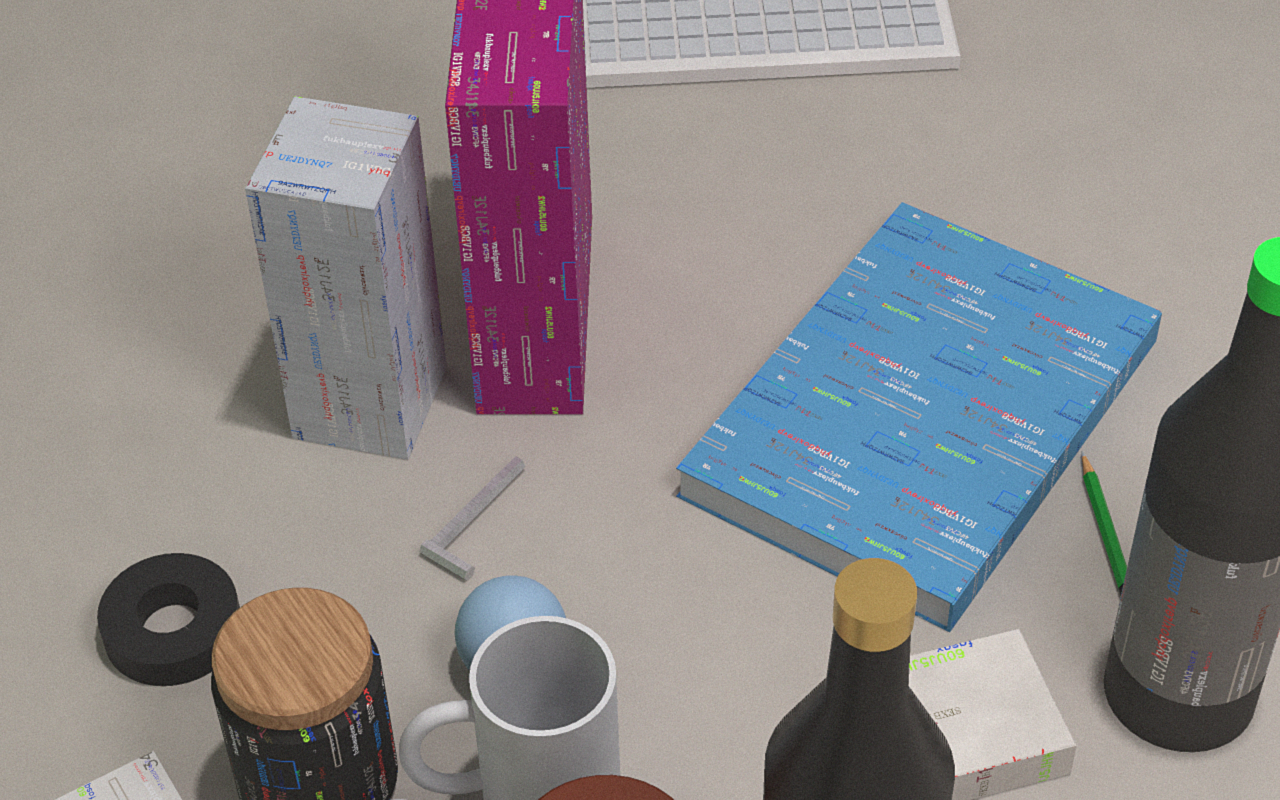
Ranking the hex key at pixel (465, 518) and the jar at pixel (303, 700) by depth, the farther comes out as the hex key.
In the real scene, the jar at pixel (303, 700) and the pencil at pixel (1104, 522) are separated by 0.45 meters, point to point.
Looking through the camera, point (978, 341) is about 1.33 meters away.
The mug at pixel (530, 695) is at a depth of 1.15 meters.
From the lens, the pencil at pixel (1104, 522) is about 1.26 meters away.
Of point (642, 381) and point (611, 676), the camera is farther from point (642, 381).
